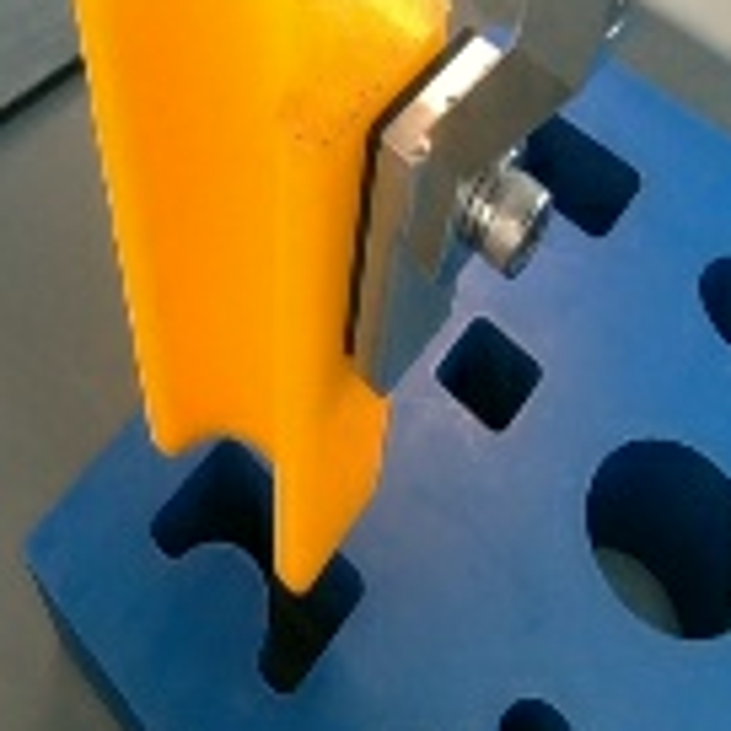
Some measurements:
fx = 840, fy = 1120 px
Query: Distance from camera to the point at x=314, y=636: does it exceed 24 in?
Result: Nope
Query: What's the depth to the point at x=690, y=341?
Result: 10 in
Query: Please verify whether the lens is less than 6.9 in from the point at x=325, y=599.
Result: Nope
Query: Range to the point at x=67, y=690?
Result: 10 in
Query: Please report the distance between the lens and the point at x=67, y=163.
Result: 13 in
Query: Between the point at x=556, y=298 and the point at x=432, y=169, which is nearer the lens?
Result: The point at x=432, y=169
Query: Work out how far the point at x=314, y=636 is from the point at x=690, y=341.
Result: 5 in
